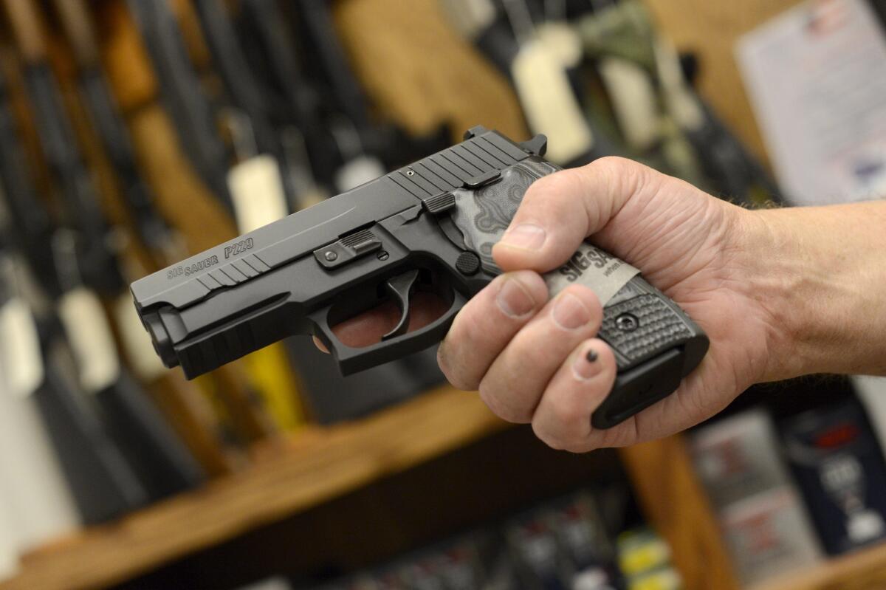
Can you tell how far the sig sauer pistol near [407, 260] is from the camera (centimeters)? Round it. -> Maybe 48 cm.
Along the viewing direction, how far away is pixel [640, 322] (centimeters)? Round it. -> Estimated at 45 cm.
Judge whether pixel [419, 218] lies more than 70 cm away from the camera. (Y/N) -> N.
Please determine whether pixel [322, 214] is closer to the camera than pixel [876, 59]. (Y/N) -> Y.
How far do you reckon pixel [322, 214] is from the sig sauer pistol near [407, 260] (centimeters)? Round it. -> It's about 4 cm.
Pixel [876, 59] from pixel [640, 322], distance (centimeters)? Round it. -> Around 35 cm, point to point.
